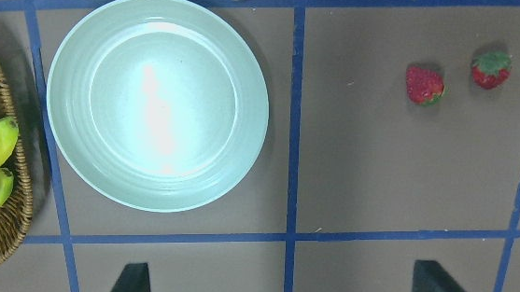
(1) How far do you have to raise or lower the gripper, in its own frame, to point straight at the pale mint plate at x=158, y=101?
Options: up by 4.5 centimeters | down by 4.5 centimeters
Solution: up by 4.5 centimeters
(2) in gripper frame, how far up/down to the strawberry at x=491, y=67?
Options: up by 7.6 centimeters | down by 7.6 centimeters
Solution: up by 7.6 centimeters
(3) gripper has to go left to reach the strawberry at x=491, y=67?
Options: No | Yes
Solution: No
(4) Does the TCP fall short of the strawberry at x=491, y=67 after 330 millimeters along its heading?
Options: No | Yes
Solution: No
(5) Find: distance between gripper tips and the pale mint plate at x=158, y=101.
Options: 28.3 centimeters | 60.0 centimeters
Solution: 28.3 centimeters
